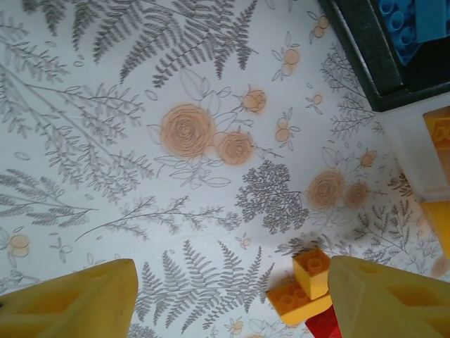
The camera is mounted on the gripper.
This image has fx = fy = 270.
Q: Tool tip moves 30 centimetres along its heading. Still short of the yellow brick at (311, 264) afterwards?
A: no
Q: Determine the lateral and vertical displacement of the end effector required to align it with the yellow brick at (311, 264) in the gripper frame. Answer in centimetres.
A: 8.0 centimetres right and 12.7 centimetres down
